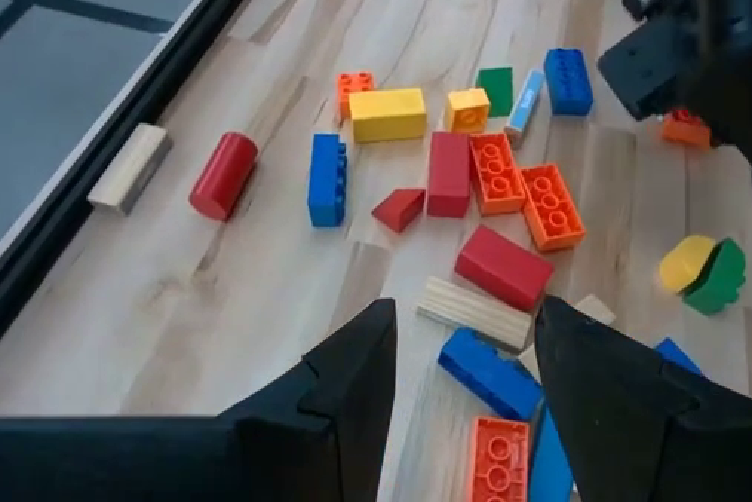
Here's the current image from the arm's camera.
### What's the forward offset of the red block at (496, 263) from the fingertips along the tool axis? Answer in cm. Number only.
20.8

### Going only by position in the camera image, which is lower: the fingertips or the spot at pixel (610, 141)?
the fingertips

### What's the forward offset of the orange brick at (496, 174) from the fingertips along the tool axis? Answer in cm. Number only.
27.3

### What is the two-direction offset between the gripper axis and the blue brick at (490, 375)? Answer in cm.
3.2 right, then 12.1 down

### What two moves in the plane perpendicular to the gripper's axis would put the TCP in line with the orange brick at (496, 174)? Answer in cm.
4.8 right, then 2.5 down

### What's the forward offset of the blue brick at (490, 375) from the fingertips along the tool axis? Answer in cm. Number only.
14.9

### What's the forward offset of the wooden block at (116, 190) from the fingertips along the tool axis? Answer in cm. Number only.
24.6

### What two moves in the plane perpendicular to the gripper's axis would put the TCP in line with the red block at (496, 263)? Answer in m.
0.041 right, then 0.073 down

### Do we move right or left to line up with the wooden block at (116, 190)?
left

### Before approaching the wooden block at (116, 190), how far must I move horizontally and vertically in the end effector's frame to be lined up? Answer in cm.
23.5 left, then 3.1 down

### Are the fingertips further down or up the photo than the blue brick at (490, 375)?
up

